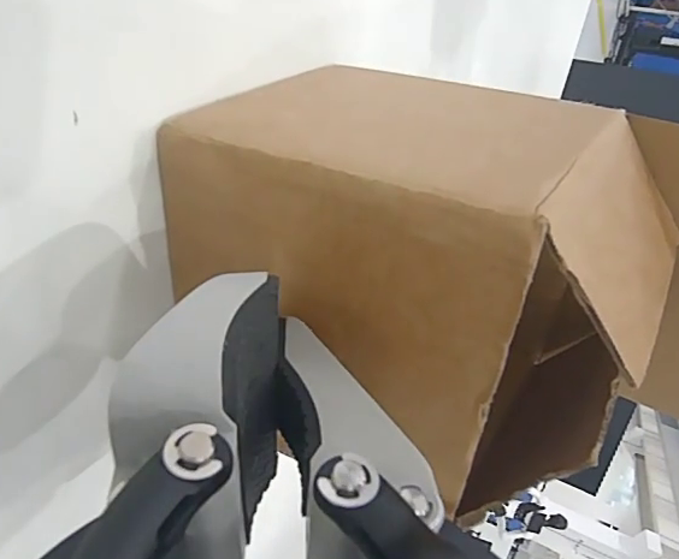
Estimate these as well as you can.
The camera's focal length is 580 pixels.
The camera depth at point (x=65, y=63) is 98mm.
From where the picture was taken, point (x=117, y=90) is about 110mm away.
The distance from the camera to point (x=28, y=192) is 97mm.
Between point (x=340, y=70) and point (x=155, y=23), the one lying at greater depth is point (x=340, y=70).
Point (x=155, y=15) has a depth from the camera of 115mm.
The estimated depth of point (x=310, y=222) from the camera is 113mm.
